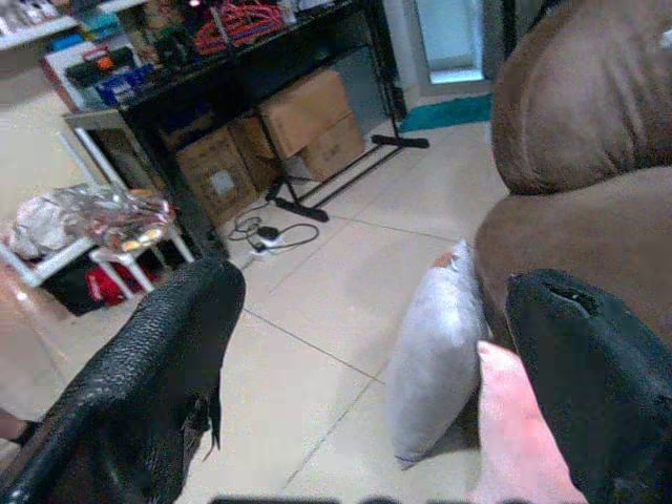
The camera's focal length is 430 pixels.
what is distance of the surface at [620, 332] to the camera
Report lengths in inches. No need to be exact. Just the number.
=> 3
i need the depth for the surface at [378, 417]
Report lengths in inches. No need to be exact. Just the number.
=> 36
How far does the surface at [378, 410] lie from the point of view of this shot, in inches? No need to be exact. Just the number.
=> 37
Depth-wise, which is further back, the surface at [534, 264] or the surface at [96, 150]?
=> surface at [96, 150]
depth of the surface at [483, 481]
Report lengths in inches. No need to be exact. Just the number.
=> 25
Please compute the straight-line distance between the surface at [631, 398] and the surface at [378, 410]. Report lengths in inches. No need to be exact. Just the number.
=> 37
